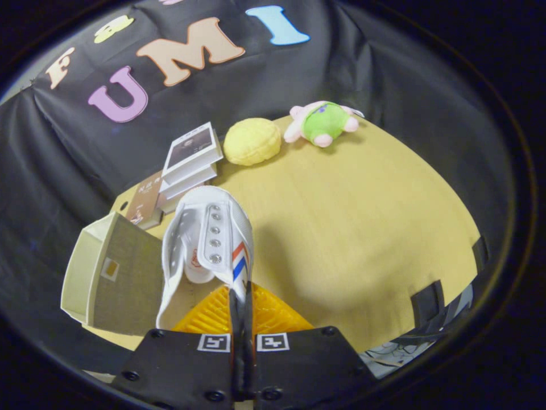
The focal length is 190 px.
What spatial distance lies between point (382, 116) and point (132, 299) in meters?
1.170

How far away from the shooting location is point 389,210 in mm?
308

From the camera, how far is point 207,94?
0.628m

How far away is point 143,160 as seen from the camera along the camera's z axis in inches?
30.95

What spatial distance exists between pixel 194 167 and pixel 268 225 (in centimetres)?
25.4

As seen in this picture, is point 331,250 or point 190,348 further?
point 331,250

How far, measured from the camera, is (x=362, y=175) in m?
0.377

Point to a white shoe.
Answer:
(207,245)

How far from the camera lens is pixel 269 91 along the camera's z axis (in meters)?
0.651

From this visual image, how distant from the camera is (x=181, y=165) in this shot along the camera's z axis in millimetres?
415

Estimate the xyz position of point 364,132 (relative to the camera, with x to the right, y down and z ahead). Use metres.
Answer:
(0.274, -0.238, 0.461)

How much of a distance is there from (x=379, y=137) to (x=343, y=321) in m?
0.504

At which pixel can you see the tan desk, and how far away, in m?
(358, 228), 0.307 m

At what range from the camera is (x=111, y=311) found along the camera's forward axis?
6.18 inches

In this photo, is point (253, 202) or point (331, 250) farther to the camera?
point (253, 202)

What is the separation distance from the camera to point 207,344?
5.5 cm

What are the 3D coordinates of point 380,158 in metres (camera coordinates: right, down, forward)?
(0.268, -0.130, 0.390)

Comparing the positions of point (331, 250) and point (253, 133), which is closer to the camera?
point (331, 250)

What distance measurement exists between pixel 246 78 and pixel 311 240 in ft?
2.395

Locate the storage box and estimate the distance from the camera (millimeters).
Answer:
[114, 273], 203 millimeters

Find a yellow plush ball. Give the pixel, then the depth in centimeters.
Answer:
(251,141), 44.2 centimeters
